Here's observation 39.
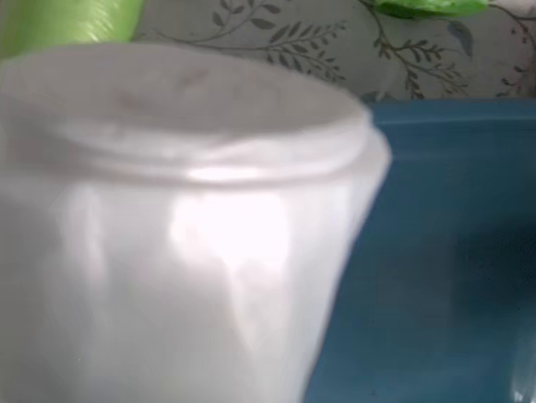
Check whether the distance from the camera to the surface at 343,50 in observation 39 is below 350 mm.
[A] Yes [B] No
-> A
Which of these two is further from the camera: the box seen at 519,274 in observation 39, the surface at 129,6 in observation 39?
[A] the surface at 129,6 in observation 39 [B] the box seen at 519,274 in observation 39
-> B
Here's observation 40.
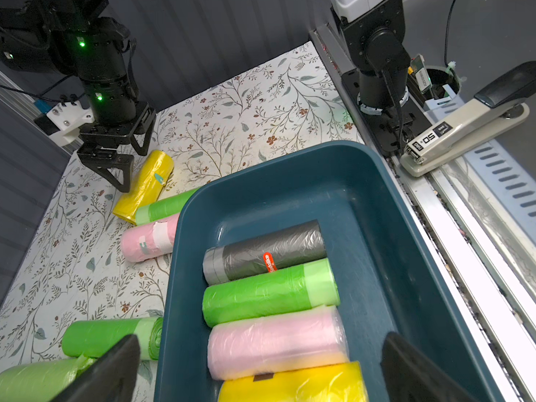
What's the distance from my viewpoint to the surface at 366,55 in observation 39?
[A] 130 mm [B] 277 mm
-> B
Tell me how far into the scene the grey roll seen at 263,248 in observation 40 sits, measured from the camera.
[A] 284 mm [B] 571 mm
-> A
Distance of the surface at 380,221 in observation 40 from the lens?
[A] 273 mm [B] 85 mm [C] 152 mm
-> A
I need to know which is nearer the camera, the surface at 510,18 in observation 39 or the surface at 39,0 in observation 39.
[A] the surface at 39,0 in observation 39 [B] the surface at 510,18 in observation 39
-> A
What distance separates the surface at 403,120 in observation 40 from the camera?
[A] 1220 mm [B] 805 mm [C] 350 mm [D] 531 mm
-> C
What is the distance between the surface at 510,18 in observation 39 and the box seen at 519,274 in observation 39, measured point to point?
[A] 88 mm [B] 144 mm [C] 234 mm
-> B
